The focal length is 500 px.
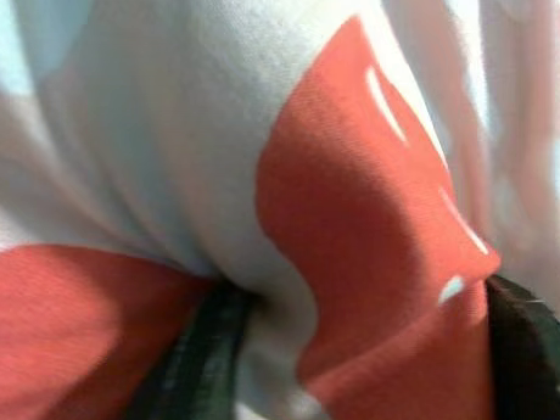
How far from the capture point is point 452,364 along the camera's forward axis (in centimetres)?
7.8

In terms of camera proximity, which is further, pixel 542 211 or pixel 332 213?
pixel 542 211

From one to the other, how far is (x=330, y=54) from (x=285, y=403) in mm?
55

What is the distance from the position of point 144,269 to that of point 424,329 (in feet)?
0.162

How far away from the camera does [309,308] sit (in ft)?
0.266

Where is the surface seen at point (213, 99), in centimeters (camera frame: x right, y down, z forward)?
(-0.9, -1.5, 6.8)

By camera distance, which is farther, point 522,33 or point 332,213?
point 522,33

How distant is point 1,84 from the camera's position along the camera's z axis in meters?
0.075

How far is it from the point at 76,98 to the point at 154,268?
0.101 ft

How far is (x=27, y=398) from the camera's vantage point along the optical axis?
8.0 cm

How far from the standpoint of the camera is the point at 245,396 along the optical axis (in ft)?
0.268

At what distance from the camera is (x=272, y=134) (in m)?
0.067

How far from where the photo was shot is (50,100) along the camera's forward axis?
78 mm

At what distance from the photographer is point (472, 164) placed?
0.297 feet

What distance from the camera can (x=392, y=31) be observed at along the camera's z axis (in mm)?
82

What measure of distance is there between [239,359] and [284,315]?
0.011 metres

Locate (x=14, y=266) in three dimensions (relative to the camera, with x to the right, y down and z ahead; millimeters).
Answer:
(-43, 9, 84)

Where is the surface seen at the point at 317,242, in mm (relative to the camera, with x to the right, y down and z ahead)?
(6, 5, 75)

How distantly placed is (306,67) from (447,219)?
3.1 cm
